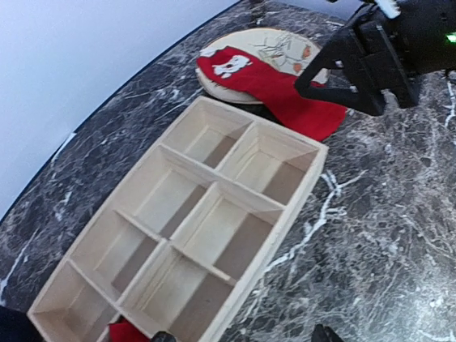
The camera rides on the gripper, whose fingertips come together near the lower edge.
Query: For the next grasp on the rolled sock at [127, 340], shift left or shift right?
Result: Left
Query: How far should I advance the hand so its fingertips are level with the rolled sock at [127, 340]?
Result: 7.3cm
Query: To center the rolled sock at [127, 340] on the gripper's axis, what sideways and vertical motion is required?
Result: Left by 9.6cm and down by 11.0cm
